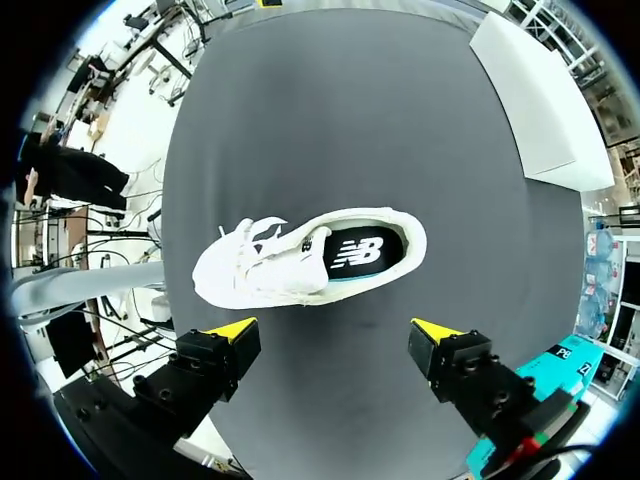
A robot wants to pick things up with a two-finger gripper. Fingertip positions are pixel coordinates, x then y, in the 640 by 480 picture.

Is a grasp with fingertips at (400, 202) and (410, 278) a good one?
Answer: No

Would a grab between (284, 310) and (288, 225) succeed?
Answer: Yes

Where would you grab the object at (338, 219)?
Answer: [[279, 226], [290, 312]]

